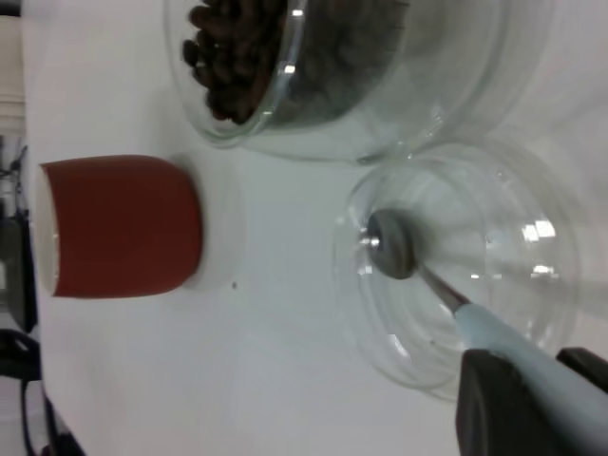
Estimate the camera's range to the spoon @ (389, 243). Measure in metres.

0.217 metres

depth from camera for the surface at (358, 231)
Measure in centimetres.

24.1 centimetres

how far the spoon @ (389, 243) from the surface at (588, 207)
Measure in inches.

2.9 inches

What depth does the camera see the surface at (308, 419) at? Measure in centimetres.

28.4 centimetres

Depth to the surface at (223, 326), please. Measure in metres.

0.356 metres

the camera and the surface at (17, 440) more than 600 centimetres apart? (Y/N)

N

